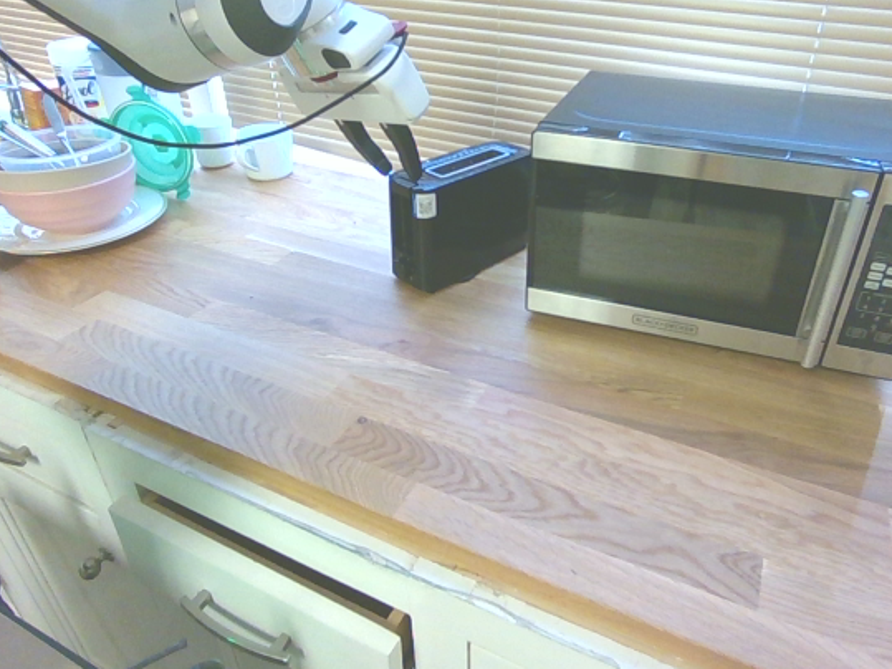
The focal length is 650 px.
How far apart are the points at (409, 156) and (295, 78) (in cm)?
15.6
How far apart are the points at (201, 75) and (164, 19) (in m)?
0.056
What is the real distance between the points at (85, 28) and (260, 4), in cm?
15.0
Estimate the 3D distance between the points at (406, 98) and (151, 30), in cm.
23.0
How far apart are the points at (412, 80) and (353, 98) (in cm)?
8.3
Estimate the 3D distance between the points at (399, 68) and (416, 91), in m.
0.029
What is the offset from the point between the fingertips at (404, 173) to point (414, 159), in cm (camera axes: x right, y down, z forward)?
1.8, -0.9, -4.6
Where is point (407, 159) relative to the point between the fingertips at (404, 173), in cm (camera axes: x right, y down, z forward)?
1.1, -0.8, -5.2
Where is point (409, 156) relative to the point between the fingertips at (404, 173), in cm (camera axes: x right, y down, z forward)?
1.4, -1.1, -5.5
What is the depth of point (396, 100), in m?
0.660
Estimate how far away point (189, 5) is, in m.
0.534
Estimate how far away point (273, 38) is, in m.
0.553
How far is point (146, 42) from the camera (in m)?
0.562
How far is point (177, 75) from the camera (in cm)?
58.8
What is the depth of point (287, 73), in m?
0.742
